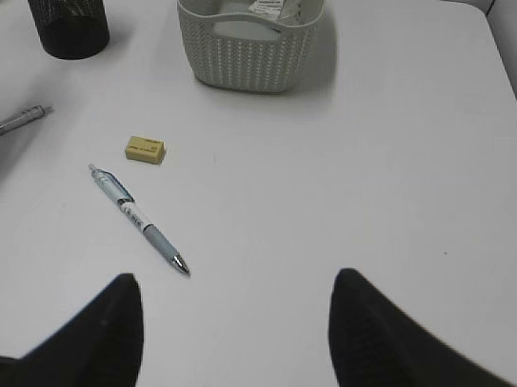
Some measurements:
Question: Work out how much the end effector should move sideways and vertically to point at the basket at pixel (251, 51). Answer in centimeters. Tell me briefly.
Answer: 2.0 centimetres to the right and 2.5 centimetres up, roughly.

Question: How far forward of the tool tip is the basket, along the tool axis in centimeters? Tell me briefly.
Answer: Approximately 38.3 centimetres.

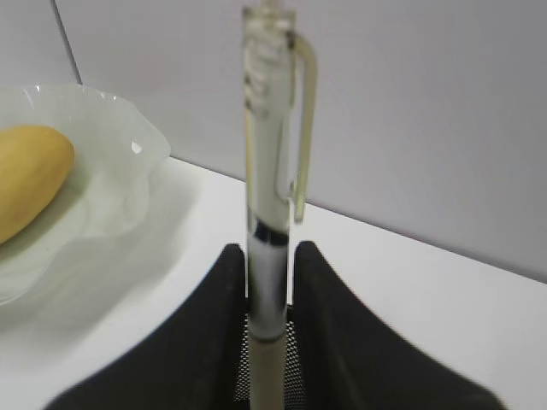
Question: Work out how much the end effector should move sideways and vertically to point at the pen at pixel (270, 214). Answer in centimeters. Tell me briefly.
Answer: 0.0 centimetres to the left and 2.5 centimetres up, roughly.

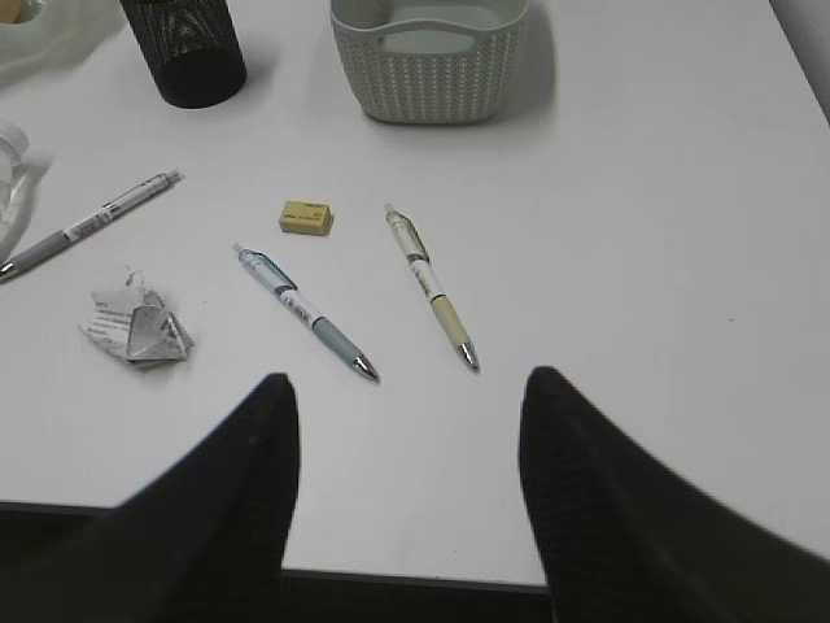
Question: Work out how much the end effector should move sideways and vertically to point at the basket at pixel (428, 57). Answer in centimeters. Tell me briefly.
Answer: 1.9 centimetres to the right and 3.5 centimetres up, roughly.

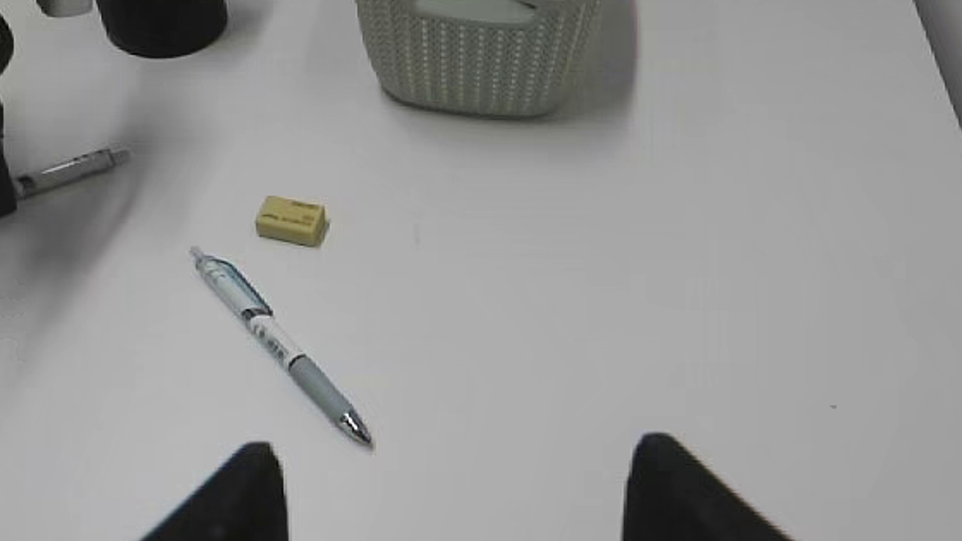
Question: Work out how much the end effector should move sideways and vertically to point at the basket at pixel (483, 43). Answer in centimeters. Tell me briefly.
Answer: 2.0 centimetres to the right and 2.4 centimetres up, roughly.

